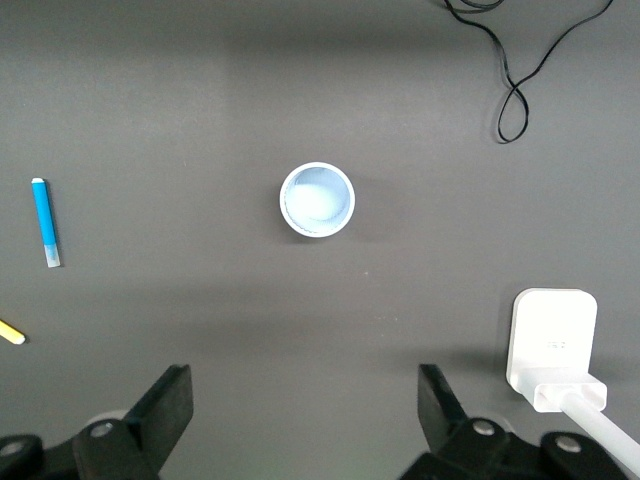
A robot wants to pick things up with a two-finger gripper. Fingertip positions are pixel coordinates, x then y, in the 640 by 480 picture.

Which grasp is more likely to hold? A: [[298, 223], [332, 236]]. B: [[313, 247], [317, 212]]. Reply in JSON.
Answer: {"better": "B", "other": "finger_hits_object"}

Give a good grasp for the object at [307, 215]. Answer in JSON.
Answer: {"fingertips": [[275, 199], [332, 157]]}

